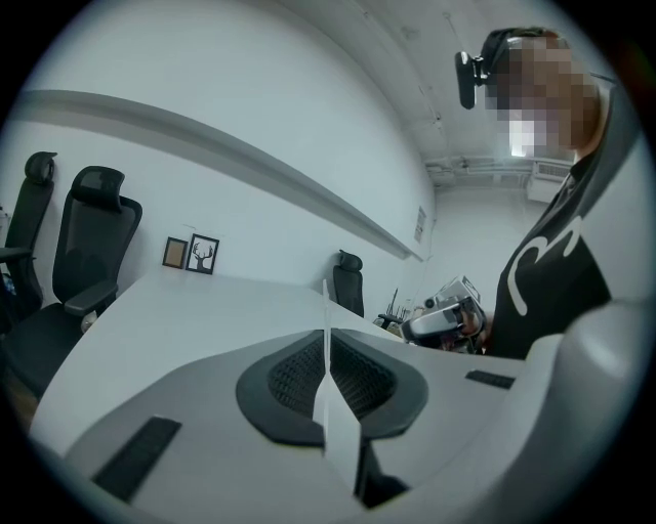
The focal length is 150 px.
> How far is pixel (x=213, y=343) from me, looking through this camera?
0.28 m
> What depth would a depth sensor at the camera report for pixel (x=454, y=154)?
1.58 m
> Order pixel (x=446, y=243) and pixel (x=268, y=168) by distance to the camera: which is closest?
pixel (x=268, y=168)
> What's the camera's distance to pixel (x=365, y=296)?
1.64 m
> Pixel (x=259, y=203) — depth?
0.84 m
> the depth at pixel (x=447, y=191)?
2.38 m
